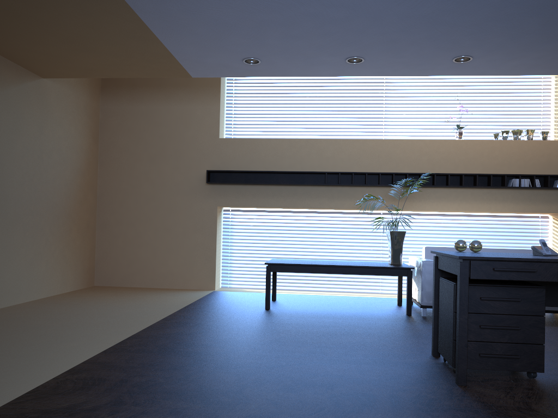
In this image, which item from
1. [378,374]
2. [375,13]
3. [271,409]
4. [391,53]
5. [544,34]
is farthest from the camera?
[391,53]

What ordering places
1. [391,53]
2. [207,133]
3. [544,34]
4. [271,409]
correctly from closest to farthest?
[271,409]
[544,34]
[391,53]
[207,133]

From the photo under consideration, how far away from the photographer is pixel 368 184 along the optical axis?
760 centimetres

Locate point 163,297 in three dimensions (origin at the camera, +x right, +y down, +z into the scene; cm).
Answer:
(-169, 111, 707)

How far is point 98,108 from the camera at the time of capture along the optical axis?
823 centimetres

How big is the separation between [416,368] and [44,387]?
2.61 metres

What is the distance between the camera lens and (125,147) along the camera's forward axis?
26.9ft

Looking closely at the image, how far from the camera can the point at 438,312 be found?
161 inches

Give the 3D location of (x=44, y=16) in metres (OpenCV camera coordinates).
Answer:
(-2.24, -1.97, 4.63)

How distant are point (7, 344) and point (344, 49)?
4.38 meters

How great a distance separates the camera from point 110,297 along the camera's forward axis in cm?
689

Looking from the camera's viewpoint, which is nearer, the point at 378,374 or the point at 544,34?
the point at 378,374

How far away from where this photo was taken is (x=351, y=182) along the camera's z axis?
7.80 meters

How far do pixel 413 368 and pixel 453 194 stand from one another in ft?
15.1

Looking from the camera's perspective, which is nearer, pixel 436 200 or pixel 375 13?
pixel 375 13

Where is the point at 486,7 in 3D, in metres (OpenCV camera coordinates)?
(1.82, -1.87, 4.22)

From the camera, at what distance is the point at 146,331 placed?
4784 mm

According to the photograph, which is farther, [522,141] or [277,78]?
[277,78]

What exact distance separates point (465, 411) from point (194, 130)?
252 inches

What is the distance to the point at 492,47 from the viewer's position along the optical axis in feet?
16.7

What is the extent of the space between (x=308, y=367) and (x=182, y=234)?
4866mm

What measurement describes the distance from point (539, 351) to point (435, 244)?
465cm

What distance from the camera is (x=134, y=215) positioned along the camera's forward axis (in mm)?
8172
